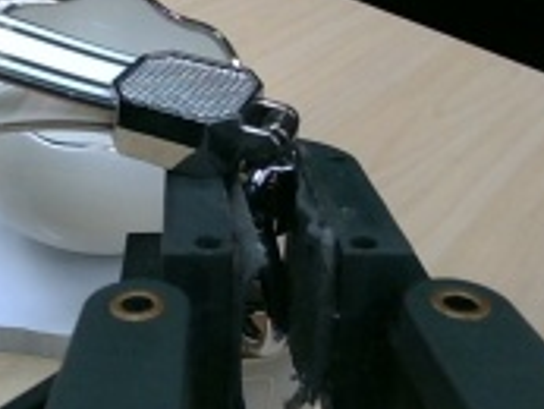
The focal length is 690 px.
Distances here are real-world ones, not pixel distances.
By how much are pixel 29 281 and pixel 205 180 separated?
0.214 meters

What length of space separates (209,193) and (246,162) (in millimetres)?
13

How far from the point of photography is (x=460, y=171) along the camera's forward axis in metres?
0.436

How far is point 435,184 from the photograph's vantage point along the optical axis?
42.1cm

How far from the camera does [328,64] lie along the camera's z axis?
0.523 metres

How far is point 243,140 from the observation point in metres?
0.102

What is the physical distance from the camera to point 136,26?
1.055ft

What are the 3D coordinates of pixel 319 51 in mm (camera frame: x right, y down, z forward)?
(36, -121, 537)

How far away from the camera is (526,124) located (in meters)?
0.500

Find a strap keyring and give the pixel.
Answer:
(4, 61)

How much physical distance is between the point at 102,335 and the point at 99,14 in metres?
0.258

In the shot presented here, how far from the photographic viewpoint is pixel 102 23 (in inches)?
11.88

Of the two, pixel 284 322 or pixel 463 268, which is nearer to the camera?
pixel 284 322

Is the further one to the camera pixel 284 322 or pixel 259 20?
pixel 259 20

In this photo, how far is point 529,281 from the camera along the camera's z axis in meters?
0.366

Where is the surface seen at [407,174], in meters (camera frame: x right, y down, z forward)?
(0.080, -0.019, 0.424)

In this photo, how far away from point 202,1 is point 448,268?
0.336 m
